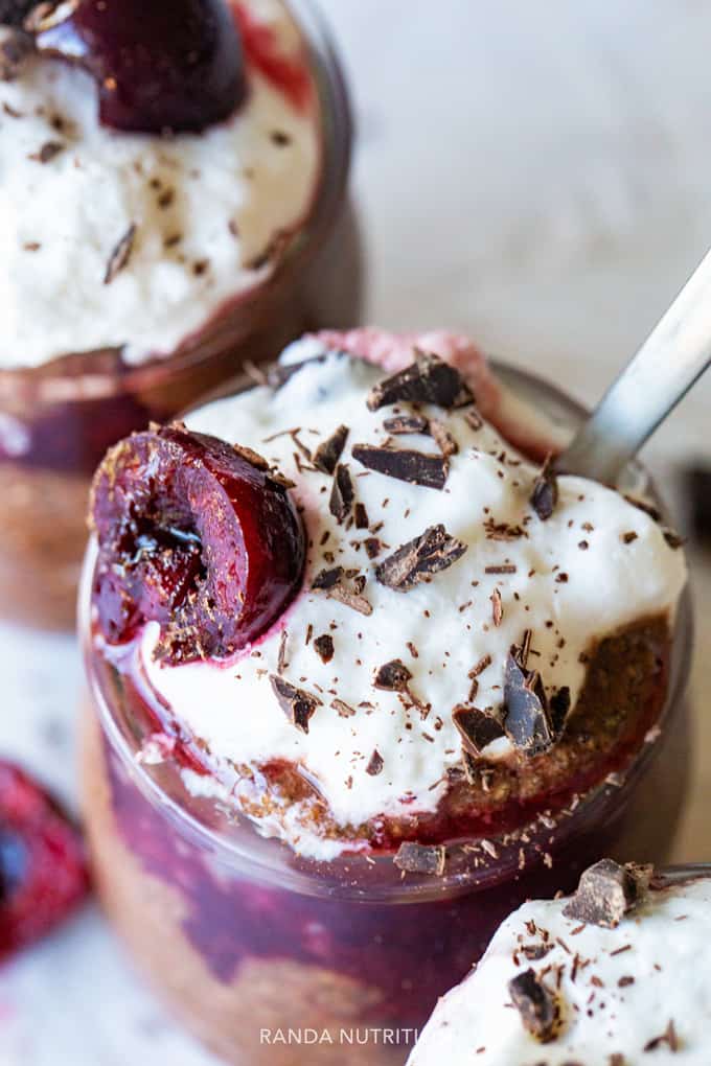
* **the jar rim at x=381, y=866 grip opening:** 56 mm
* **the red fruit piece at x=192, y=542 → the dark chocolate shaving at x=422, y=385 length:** 31 mm
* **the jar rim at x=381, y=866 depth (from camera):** 225 mm
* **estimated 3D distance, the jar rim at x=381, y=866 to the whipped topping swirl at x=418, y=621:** 26 mm
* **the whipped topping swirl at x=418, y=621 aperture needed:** 51 mm
